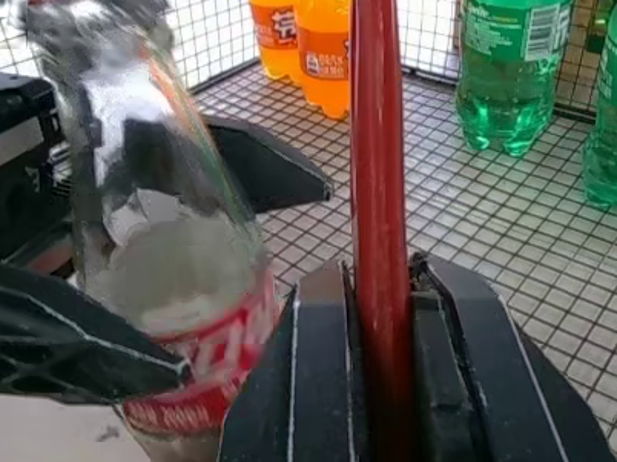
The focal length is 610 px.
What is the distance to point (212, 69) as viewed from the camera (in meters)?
0.51

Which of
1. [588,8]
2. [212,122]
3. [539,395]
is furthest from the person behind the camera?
[588,8]

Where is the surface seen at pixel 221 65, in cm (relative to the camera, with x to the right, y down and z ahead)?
(-7.3, -14.1, 51.2)

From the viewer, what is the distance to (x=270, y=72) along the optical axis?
476mm

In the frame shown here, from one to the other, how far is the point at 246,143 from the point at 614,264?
0.22m

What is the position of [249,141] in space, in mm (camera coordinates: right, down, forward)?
(-17, -25, 172)

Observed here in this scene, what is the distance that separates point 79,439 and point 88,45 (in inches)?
7.02

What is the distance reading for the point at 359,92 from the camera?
3.17 inches

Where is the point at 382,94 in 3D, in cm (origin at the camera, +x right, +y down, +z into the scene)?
(1.0, -1.8, 7.9)

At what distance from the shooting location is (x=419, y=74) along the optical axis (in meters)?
0.47

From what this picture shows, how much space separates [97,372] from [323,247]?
21.6 cm

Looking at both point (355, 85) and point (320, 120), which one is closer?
point (355, 85)

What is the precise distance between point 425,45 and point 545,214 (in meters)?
0.22

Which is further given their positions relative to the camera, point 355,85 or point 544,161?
point 544,161

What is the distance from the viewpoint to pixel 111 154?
124 mm

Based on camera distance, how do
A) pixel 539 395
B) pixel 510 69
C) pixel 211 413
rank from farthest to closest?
pixel 510 69 > pixel 211 413 > pixel 539 395

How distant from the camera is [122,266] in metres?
0.13

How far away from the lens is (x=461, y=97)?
0.37m

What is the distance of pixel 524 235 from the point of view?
0.33m

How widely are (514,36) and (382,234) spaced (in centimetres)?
29.1

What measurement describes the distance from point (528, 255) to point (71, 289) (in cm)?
25.0

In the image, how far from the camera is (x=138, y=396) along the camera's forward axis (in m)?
0.12

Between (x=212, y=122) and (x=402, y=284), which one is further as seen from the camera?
(x=212, y=122)
